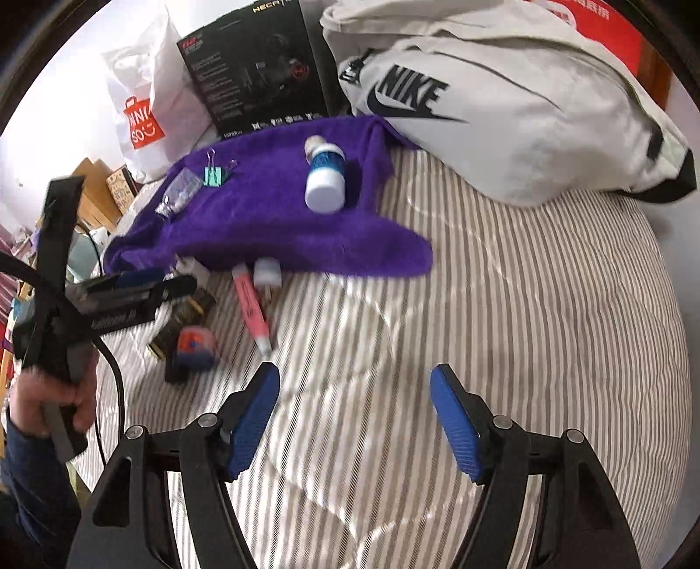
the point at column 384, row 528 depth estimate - 0.12 m
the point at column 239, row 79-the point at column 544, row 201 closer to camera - The point at column 544, row 201
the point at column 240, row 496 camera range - 0.14 m
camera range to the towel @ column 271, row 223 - 0.25 m
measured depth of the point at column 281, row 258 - 0.21 m
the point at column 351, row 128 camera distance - 0.28 m
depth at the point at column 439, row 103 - 0.19 m
